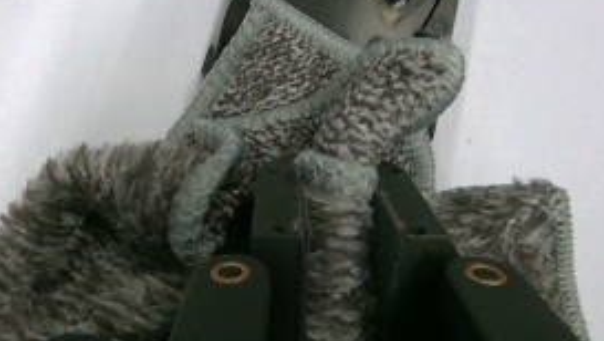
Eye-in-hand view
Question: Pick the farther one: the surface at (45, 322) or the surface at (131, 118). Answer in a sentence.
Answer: Comparing how far the surface at (45, 322) and the surface at (131, 118) are from the camera, the farther is the surface at (131, 118).

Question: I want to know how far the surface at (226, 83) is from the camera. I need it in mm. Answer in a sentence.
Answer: Relative to the camera, the surface at (226, 83) sits at a depth of 102 mm.

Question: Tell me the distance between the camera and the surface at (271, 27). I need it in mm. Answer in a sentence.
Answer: Seen from the camera, the surface at (271, 27) lies at a depth of 113 mm.

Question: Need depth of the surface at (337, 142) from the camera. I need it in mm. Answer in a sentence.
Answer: The depth of the surface at (337, 142) is 86 mm.

